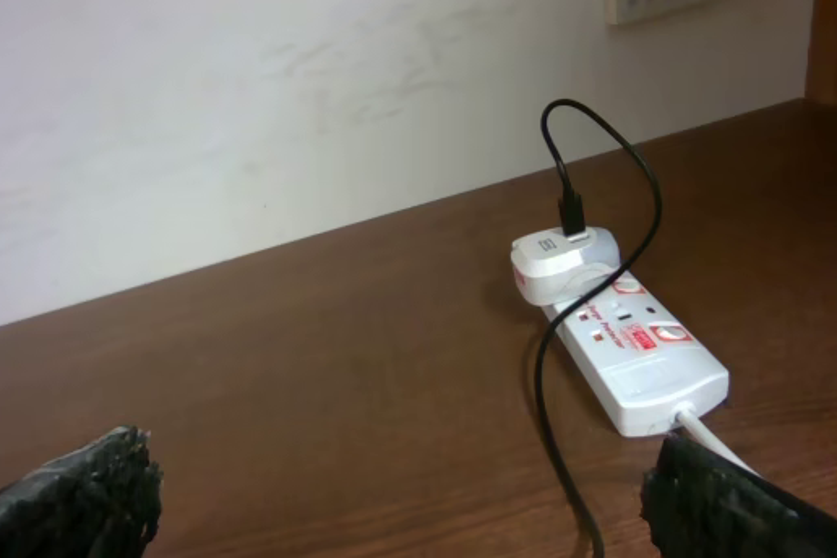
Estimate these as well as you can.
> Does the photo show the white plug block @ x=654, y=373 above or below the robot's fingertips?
Above.
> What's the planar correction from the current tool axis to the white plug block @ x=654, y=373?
136mm to the right, 103mm down.
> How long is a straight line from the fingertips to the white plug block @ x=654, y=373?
Roughly 238mm.
